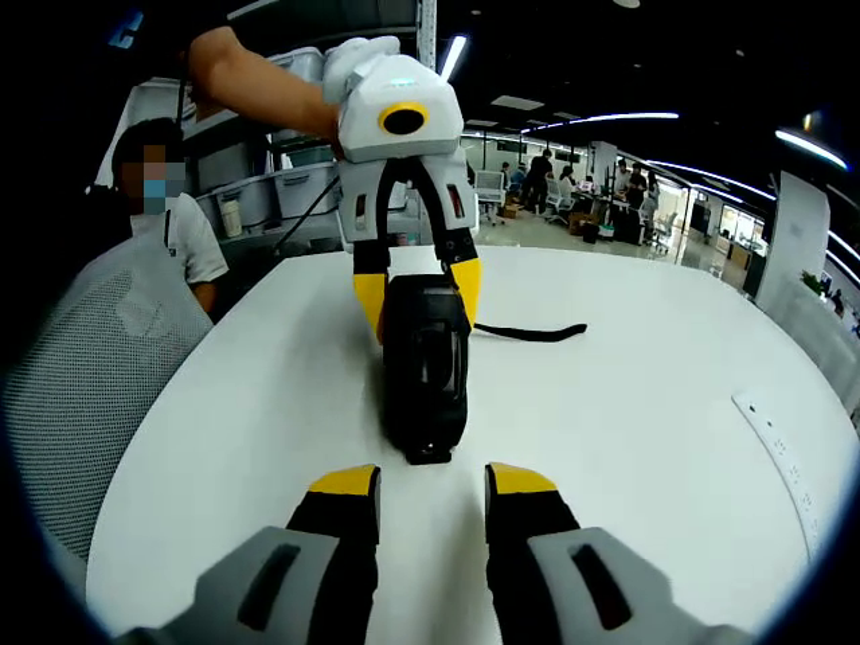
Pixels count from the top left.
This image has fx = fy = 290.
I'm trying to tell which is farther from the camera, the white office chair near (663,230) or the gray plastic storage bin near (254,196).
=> The white office chair
